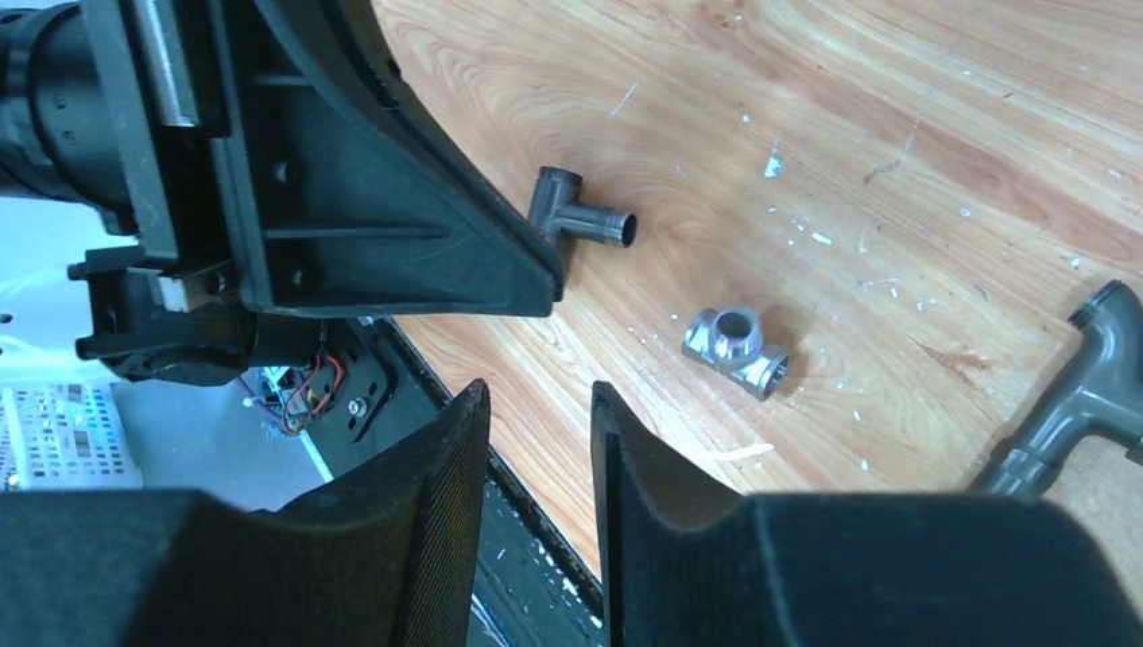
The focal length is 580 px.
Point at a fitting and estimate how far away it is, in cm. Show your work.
Location: (724, 343)
Edge pixels: (694, 318), (787, 373)
Size in pixels = √((787 - 694)² + (373 - 318)²) = 108 px
Actual size ≈ 4.6 cm
Distance from the camera = focal length · actual size / size in pixels = 580 · 4.6 / 108 = 24.7 cm
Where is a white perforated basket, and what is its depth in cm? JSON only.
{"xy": [65, 452], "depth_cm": 58.7}
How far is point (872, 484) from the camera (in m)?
0.245
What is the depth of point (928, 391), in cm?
23.5
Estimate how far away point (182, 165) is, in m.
0.146
